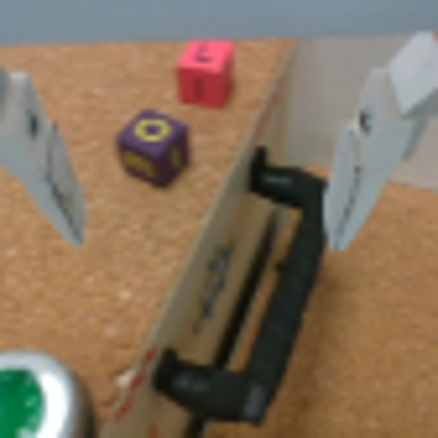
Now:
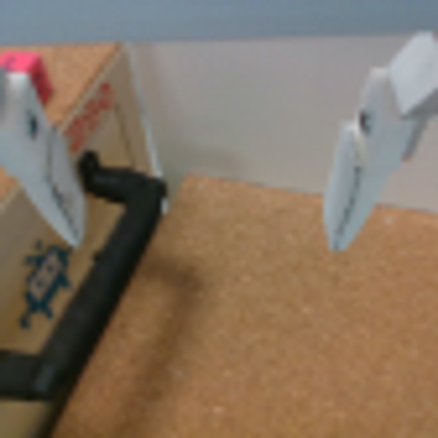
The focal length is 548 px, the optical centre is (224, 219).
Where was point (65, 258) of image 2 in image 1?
[227, 261]
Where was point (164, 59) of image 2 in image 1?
[317, 47]
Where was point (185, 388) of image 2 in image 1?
[335, 398]
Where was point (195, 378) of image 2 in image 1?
[344, 388]
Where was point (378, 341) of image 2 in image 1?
out of view
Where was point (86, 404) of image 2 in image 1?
hidden
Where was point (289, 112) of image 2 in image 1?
out of view
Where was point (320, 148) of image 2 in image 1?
out of view
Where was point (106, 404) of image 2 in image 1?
hidden
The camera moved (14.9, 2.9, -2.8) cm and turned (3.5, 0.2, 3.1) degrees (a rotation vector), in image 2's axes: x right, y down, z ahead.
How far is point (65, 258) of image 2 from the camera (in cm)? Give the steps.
In image 1: (227, 261)
Lens distortion: small
Corrected for the turn = (227, 261) rotated by (-3.5, -0.2, -3.1) degrees = (228, 295)
Disparity in x = 228 − 65 = 163 px
Pixels from centre = 228 − 224 = 4 px
Depth = (focal length × move right − pixels from centre × move ahead) ÷ disparity = (548 × 14.9 − 4 × (-2.8)) ÷ 163 = (8165.2 − (-11.2)) ÷ 163 = 8176.4 ÷ 163 = 50.2 cm
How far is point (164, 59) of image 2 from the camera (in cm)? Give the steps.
In image 1: (317, 47)
Lens distortion: small
Corrected for the turn = (317, 47) rotated by (-3.5, -0.2, -3.1) degrees = (305, 79)
Disparity in x = 305 − 164 = 141 px
Pixels from centre = 305 − 224 = 81 px
Depth = (focal length × move right − pixels from centre × move ahead) ÷ disparity = (548 × 14.9 − 81 × (-2.8)) ÷ 141 = (8165.2 − (-226.8)) ÷ 141 = 8392 ÷ 141 = 59.5 cm
